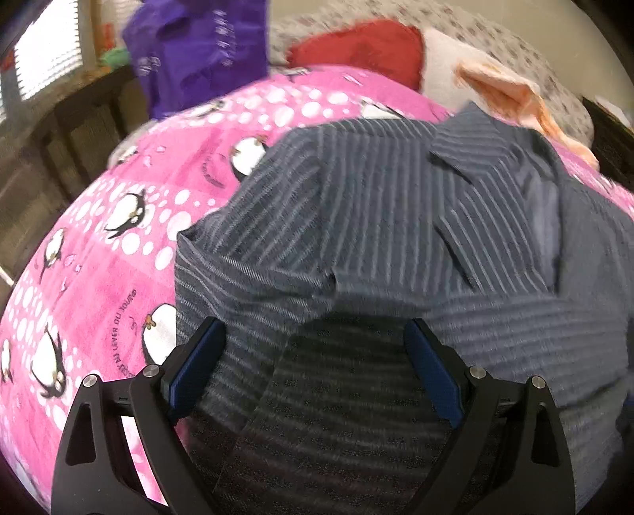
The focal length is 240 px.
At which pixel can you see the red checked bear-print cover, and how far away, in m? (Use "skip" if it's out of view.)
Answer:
skip
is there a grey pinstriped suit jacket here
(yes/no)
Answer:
yes
